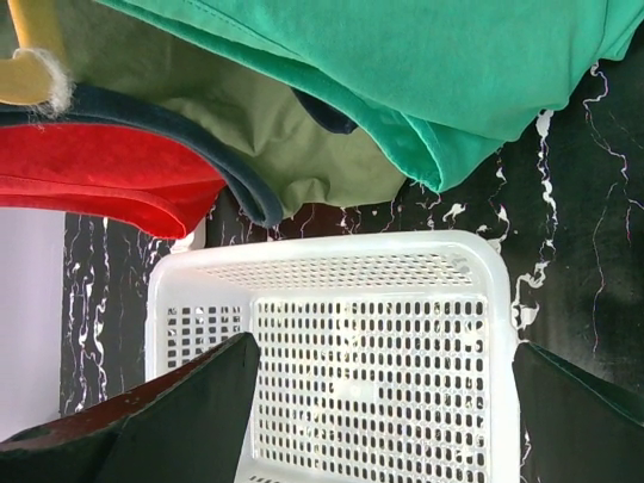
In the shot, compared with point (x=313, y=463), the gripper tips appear higher.
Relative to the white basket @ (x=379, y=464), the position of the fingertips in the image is higher.
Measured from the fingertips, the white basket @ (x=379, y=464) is 31.9 centimeters away.
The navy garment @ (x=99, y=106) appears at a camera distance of 26.1 centimeters.
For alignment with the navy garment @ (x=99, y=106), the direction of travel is left.
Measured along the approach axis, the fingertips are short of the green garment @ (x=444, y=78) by 14.3 centimeters.
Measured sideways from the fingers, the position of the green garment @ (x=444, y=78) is 3.0 centimeters to the right.
